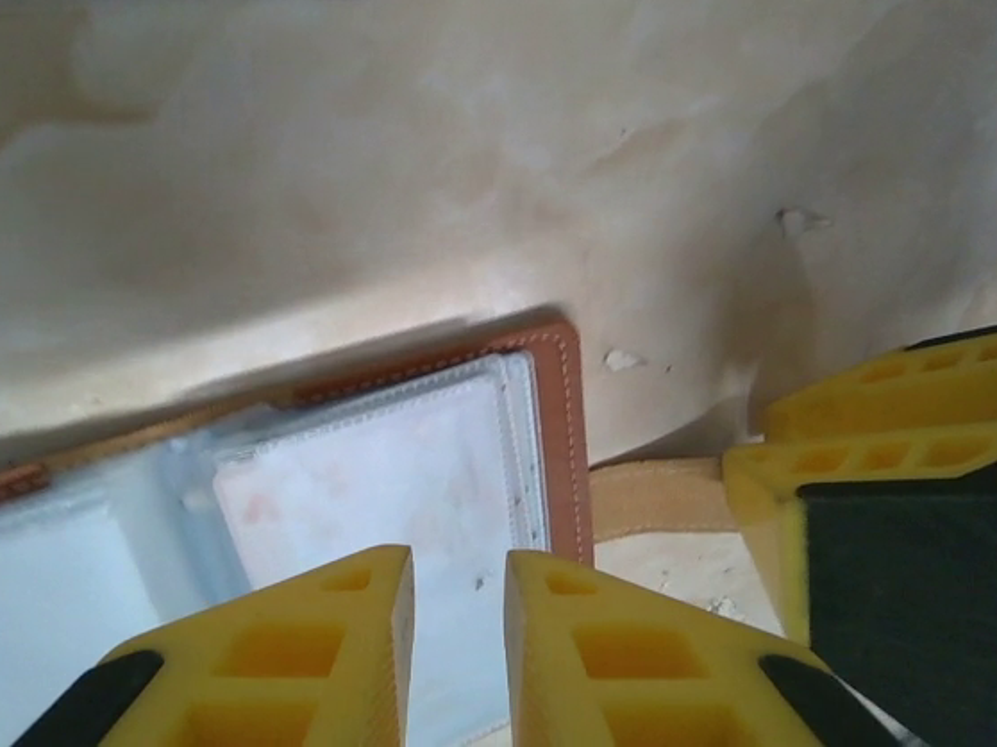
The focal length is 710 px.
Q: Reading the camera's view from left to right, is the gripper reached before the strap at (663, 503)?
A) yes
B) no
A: A
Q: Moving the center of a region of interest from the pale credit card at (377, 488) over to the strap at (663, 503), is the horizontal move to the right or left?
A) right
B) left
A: A
